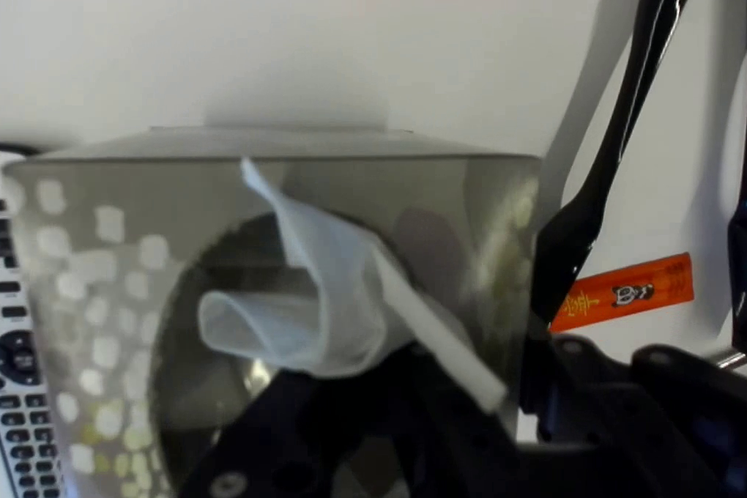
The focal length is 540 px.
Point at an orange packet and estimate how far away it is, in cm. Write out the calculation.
Pixel: (625, 293)
Edge pixels: (615, 270), (626, 315)
Apparent size = sqrt((626 - 615)^2 + (315 - 270)^2) = 46 px
Real size ≈ 2.7 cm
Depth = focal length * real size / apparent size = 540 * 2.7 / 46 = 31.7 cm
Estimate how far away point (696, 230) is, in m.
0.294
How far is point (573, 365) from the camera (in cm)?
11.9
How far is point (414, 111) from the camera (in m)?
0.259
